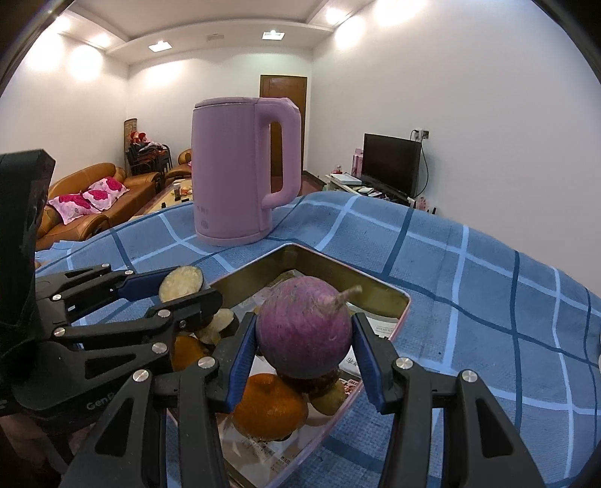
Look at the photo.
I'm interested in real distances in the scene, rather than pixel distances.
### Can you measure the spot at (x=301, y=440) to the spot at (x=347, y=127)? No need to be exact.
~10 ft

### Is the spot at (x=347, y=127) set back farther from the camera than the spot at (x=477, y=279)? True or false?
True

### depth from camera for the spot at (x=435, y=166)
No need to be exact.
~5 ft

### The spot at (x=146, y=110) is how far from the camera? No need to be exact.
~9 ft

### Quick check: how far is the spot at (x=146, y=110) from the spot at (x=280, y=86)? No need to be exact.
~8 ft

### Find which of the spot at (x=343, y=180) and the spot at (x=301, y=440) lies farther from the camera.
The spot at (x=343, y=180)

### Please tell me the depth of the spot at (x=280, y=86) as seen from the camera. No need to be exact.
~11 ft

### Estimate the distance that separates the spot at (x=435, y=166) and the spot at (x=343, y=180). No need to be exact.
~3 ft

